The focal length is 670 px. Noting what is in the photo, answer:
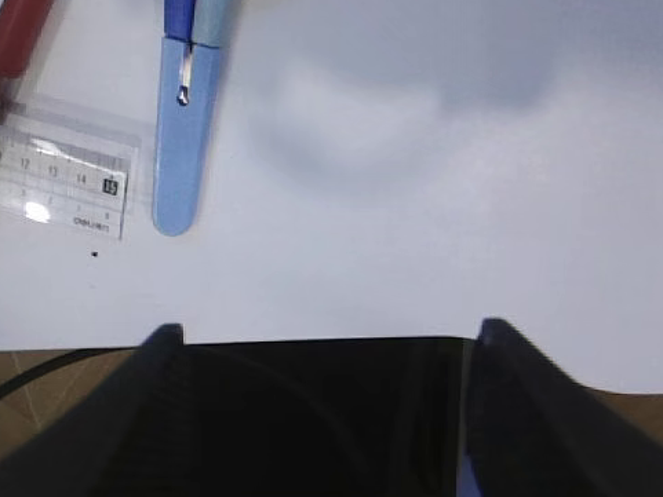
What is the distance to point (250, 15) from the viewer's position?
205mm

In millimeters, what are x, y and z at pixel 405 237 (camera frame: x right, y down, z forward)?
(25, -4, 226)

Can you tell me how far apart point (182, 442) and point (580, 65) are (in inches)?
6.00

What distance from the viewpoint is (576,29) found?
0.191 meters

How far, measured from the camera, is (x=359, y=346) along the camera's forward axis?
426 mm

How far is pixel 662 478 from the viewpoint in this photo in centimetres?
7.4

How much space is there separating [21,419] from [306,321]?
1.308m

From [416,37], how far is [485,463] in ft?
0.431

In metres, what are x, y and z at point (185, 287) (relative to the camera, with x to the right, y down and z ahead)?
(-0.054, 0.014, 0.250)

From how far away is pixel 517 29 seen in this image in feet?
0.636

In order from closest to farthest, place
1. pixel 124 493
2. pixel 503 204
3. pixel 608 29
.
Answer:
pixel 124 493 → pixel 608 29 → pixel 503 204

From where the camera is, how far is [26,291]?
26.3cm

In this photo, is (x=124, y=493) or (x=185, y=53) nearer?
(x=124, y=493)

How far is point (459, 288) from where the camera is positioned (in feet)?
0.757

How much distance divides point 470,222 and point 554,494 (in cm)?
14.3

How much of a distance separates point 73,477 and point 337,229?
0.160 m

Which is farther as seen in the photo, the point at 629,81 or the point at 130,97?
the point at 130,97

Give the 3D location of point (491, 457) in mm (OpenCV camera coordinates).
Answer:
(25, 32, 109)

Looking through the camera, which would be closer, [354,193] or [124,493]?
[124,493]

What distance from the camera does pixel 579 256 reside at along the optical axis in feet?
0.718

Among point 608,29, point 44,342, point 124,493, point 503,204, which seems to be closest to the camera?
point 124,493

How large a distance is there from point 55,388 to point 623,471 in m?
1.378

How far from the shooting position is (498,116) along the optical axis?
0.205 metres
